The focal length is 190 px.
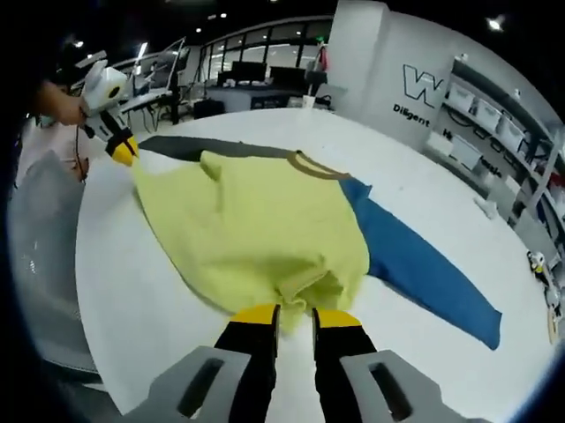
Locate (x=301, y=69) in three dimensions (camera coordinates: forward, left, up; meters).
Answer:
(2.446, -0.150, 2.627)

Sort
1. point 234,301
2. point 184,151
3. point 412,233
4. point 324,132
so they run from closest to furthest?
point 234,301
point 412,233
point 184,151
point 324,132

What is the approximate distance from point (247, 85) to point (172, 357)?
9.739 ft

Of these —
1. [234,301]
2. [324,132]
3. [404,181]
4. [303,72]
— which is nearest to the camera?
[234,301]

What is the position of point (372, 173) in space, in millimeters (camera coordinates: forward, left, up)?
(404, -189, 113)

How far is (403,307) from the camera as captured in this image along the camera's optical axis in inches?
6.61

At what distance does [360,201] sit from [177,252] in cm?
27.1

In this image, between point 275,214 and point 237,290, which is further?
point 275,214

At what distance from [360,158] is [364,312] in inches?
16.31

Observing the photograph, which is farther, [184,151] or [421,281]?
[184,151]

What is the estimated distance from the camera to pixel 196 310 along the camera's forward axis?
139 mm

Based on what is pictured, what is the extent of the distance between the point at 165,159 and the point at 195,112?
8.372 ft

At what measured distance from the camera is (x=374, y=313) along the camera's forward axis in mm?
162

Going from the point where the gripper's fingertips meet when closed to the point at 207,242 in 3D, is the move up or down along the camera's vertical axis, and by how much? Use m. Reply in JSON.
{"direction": "up", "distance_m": 0.031}

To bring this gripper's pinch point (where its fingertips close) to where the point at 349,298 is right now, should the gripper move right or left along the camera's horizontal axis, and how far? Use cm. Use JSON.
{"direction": "right", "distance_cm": 4.4}

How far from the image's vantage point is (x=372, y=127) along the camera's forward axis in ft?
7.18

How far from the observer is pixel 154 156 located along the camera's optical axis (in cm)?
33.7

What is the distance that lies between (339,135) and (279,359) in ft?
2.15

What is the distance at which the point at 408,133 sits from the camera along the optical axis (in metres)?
1.91

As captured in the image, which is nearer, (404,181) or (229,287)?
(229,287)

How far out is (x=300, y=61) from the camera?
2.65 metres

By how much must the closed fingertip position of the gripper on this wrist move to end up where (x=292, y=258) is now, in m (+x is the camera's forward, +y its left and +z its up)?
(0.026, 0.011, 0.024)

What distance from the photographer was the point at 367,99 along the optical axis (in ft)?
6.60

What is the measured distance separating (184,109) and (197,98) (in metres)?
1.12

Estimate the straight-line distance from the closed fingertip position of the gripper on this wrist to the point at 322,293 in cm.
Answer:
3.4

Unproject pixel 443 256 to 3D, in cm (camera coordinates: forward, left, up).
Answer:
(23.3, -25.1, -6.0)

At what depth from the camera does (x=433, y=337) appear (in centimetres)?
13.6
